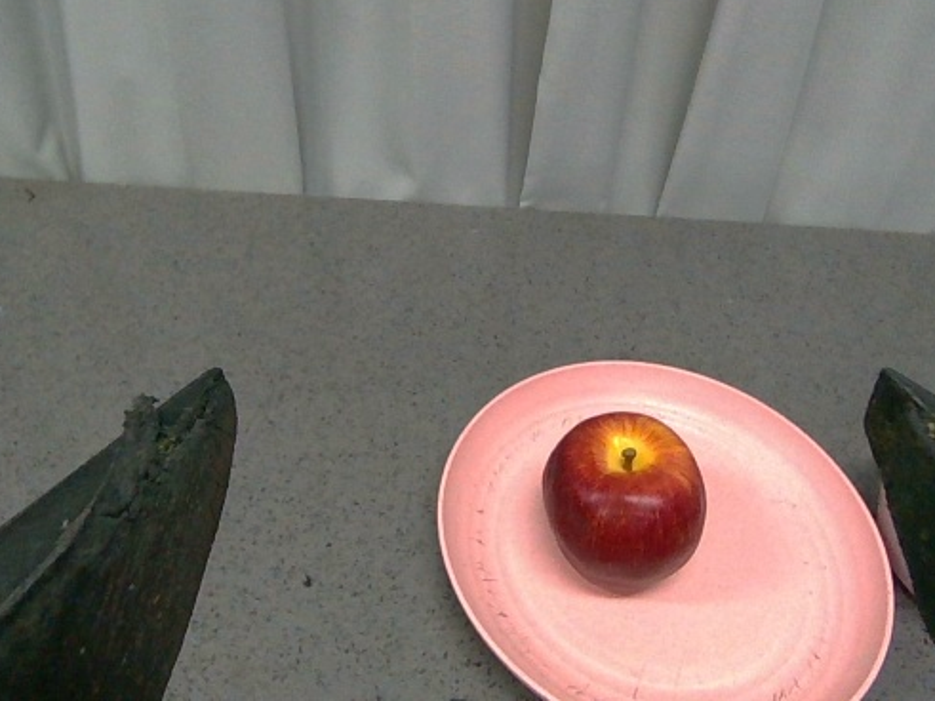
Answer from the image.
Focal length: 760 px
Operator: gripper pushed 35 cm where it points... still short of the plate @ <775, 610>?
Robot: No.
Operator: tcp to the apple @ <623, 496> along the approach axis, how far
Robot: 16 cm in the pointing direction.
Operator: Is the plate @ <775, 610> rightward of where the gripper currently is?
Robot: Yes.
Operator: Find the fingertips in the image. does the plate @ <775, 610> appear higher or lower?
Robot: In the image, the plate @ <775, 610> appears lower than the fingertips.
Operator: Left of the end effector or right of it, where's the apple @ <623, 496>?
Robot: My answer: right.
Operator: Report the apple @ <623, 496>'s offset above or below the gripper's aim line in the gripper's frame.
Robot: Around 20 cm down, I think.
